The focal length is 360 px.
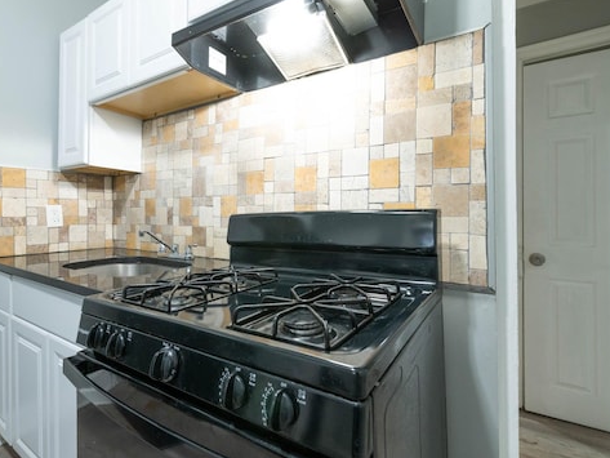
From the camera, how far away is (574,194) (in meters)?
2.12

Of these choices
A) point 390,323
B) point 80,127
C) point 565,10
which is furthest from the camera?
point 565,10

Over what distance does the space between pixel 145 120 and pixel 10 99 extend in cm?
66

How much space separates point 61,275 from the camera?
3.99 ft

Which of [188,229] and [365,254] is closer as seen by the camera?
[365,254]

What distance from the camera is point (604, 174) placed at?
6.71 feet

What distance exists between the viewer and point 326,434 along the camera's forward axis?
509 mm

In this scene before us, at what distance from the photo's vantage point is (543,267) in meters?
2.22

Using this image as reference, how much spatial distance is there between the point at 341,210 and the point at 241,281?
39cm

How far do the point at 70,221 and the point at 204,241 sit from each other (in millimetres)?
914

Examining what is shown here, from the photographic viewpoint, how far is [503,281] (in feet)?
3.43

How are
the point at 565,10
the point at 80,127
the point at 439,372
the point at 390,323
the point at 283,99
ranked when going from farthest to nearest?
the point at 565,10
the point at 80,127
the point at 283,99
the point at 439,372
the point at 390,323

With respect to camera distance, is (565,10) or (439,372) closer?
(439,372)

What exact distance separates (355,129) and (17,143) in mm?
1751

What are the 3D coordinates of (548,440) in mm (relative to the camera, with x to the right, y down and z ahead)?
(1236, 1083, 2015)

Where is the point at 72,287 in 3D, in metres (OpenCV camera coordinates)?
(-0.73, 0.18, 1.07)

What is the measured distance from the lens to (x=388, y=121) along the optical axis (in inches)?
46.7

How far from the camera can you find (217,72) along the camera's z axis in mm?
1328

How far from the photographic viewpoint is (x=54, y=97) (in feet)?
6.15

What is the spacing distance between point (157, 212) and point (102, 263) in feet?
1.25

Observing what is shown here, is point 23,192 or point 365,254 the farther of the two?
point 23,192

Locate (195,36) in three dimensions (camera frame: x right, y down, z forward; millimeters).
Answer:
(-354, -616, 1102)

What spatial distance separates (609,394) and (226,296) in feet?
7.35
